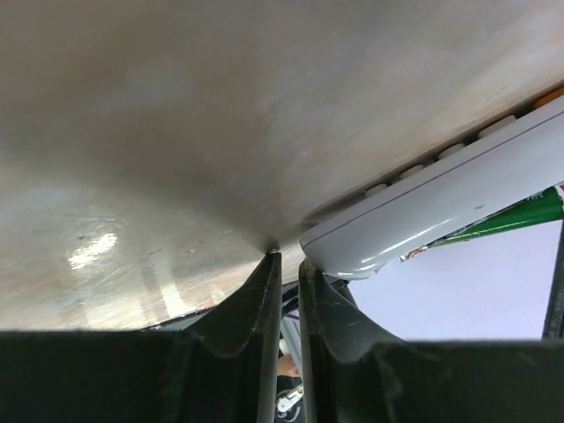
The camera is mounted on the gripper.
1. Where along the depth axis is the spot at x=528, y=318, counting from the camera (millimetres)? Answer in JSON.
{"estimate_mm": 619}
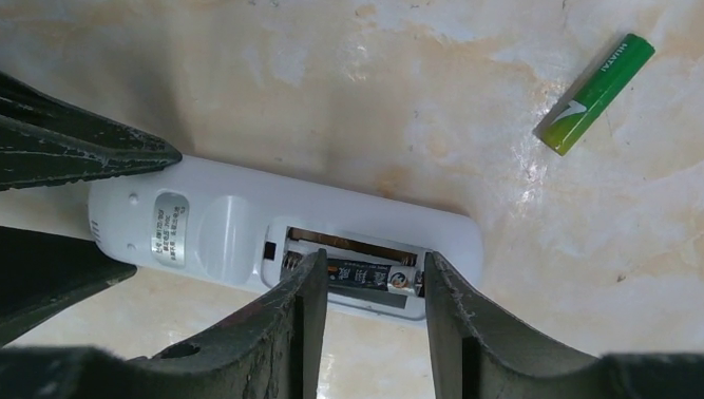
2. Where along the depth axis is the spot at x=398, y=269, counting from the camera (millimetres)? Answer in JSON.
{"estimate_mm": 150}
